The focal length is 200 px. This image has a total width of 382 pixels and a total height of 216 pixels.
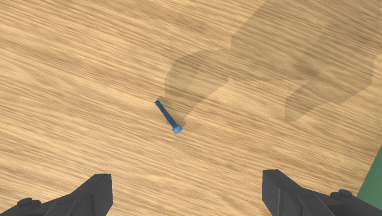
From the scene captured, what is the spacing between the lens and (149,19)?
0.155 metres

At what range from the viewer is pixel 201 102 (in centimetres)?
16.4

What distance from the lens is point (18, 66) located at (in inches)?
6.14

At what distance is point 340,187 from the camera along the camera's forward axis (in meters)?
0.178

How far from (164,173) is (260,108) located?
100mm

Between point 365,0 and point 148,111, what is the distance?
7.80 inches

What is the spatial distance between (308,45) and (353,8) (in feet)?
0.148

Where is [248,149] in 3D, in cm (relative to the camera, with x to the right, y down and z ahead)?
(5.0, 3.6, 17.0)

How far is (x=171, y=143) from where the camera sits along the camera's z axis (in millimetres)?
167

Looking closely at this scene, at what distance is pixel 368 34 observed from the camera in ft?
0.530

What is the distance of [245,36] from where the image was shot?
0.159 metres

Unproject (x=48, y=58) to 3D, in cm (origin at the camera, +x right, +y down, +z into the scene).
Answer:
(-11.4, -3.9, 15.6)

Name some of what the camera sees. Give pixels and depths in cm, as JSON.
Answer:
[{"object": "bolt", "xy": [169, 118], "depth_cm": 15.9}]

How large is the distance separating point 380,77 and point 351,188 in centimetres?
10.1

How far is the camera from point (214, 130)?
167 mm
